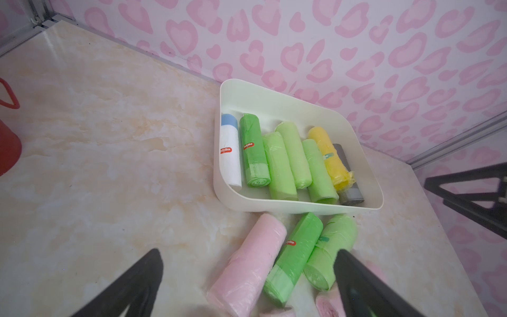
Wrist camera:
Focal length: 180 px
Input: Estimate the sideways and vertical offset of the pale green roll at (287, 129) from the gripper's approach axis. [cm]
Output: The in-plane displacement from the gripper axis to the pale green roll at (287, 129) amounts to 9.2cm right and 4.1cm down.
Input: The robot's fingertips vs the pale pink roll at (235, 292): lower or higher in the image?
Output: The robot's fingertips are higher in the image.
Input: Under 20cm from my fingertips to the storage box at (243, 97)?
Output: no
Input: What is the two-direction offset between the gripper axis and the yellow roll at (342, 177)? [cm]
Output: The alignment correction needed for the yellow roll at (342, 177) in the gripper frame is 20.5cm right and 12.1cm down.
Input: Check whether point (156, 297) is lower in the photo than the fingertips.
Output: Yes.
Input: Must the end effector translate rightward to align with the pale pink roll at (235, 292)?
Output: no
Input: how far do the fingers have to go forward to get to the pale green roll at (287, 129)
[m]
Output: The approach-axis offset between the TCP and the pale green roll at (287, 129) is 0.328m.
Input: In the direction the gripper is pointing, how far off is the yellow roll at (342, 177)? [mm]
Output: Moving straight along its axis, the tool tip reaches the level of the yellow roll at (342, 177) after 262mm.
